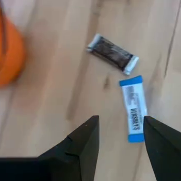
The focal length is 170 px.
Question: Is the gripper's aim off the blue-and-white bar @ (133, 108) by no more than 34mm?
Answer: no

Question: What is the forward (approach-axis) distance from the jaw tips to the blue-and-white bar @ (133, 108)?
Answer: 4.8in

